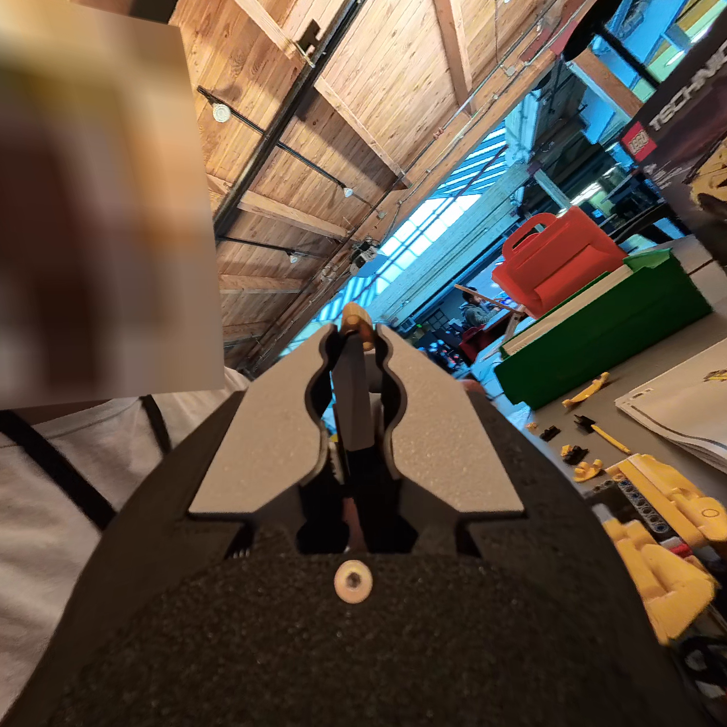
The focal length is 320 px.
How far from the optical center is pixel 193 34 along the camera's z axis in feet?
6.781

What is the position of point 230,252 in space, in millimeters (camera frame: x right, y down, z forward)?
(-1714, -1430, 4079)

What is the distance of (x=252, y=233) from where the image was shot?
4.047 m

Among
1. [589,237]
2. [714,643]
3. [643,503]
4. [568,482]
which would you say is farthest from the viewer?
[589,237]

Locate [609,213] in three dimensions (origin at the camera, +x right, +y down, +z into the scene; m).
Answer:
(3.341, -2.050, 4.415)

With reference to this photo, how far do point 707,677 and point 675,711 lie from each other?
138 millimetres

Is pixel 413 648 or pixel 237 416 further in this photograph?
pixel 237 416

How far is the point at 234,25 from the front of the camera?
2.168m

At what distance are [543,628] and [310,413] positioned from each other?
0.204 feet

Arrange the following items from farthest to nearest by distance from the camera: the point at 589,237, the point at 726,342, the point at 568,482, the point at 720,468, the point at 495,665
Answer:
the point at 589,237 → the point at 726,342 → the point at 720,468 → the point at 568,482 → the point at 495,665

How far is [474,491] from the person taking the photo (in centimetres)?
6.8

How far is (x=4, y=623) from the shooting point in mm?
207

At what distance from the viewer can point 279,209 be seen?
147.49 inches

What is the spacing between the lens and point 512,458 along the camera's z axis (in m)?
0.075

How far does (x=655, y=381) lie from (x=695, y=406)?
3.66 inches

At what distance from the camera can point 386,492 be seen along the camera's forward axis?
18.7 centimetres

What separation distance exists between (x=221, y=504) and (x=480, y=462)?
56mm

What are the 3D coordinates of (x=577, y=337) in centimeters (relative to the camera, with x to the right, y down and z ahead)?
(32.6, -4.0, 49.7)

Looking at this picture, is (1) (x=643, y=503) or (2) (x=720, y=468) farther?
(2) (x=720, y=468)

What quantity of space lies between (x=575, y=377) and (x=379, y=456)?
0.476 m

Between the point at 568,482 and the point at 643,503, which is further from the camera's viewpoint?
the point at 643,503

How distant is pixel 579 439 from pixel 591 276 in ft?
2.539

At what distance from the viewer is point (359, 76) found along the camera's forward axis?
124.71 inches
